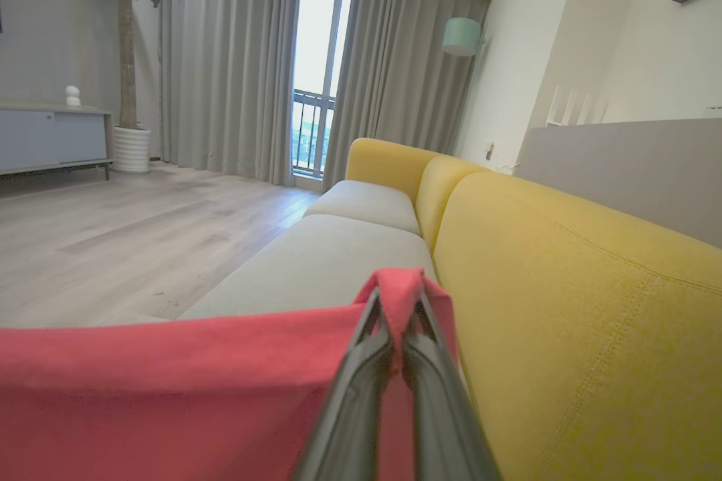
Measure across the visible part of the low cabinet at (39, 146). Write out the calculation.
Physical size ~ 36.6 cm
Endpoints: (39, 105), (39, 170)
Size in the image = 170 - 105 = 65 px
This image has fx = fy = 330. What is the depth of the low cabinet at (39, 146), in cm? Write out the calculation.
Depth = focal length * physical size / size in the image = 330 * 36.6 / 65 = 185.8 cm
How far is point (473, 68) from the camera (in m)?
3.041
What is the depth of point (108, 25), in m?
2.427
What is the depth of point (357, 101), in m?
3.154
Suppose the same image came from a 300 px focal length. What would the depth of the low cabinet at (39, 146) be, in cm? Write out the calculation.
Depth = focal length * physical size / size in the image = 300 * 36.6 / 65 = 168.9 cm
